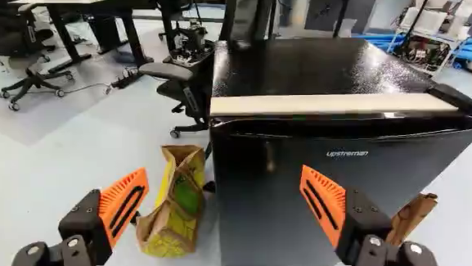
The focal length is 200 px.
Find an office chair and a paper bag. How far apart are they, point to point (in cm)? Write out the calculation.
Office chair: pixel (244, 6), depth ≈ 73.0 cm
Paper bag: pixel (172, 212), depth ≈ 79.4 cm
Difference in the image plane ≈ 84.8 cm
Depth difference = 79.4 - 73.0 = 6.4 cm
Distance = √(difference in the image plane² + depth difference²) = √(84.8² + 6.4²) = 85.0 cm
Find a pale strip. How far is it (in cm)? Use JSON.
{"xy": [330, 104], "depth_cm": 33.1}
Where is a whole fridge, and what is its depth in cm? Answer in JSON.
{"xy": [288, 65], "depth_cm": 45.7}
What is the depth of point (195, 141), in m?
1.40
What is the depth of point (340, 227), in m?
0.12
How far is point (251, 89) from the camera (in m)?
0.38
